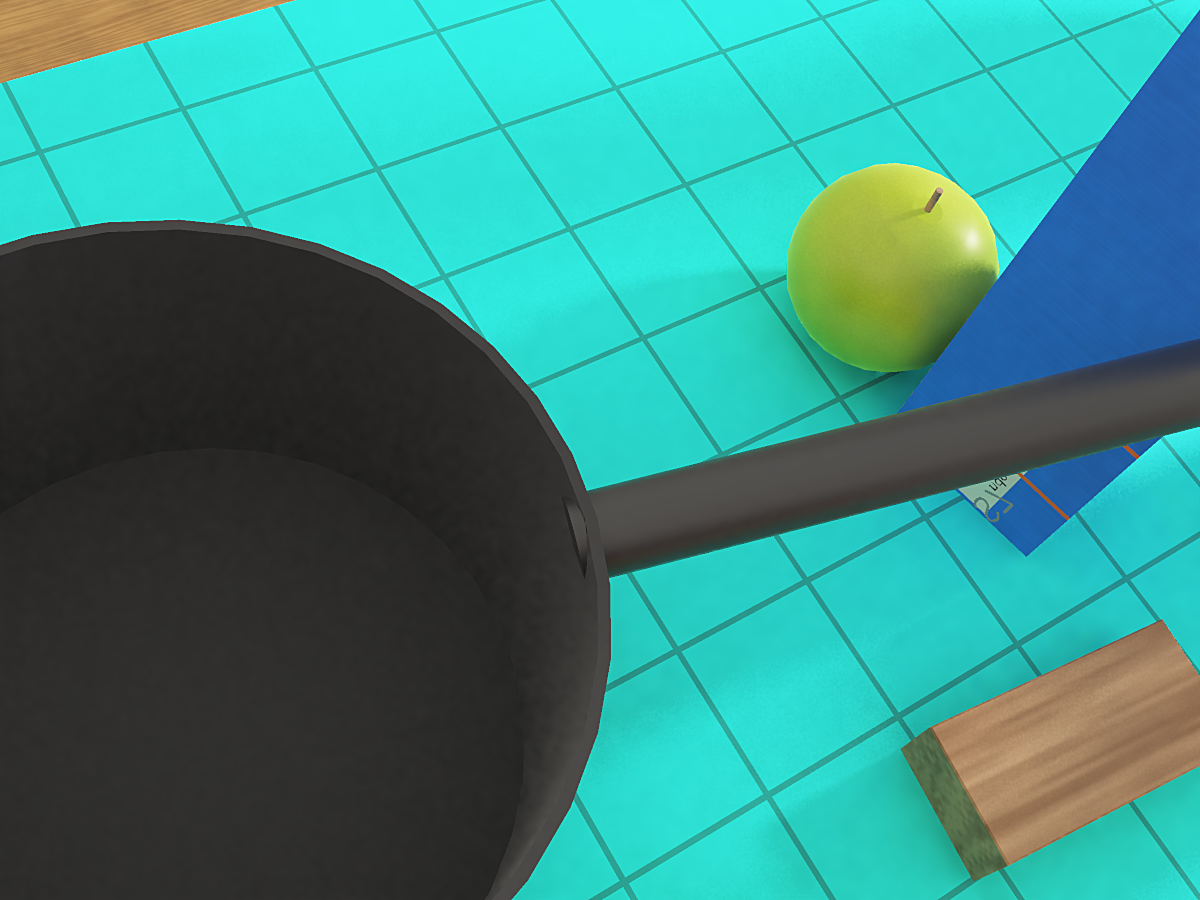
Question: how far point (x=32, y=742) from the block seen at (x=1061, y=749)
Roughly is fine.
Answer: Approximately 30 cm.

Question: Find the depth of the block seen at (x=1061, y=749). Roughly is fine.
Answer: Approximately 41 cm.

Question: What's the z-distance of point (x=469, y=363) from the camera? Roughly is fine.
Answer: Approximately 34 cm.

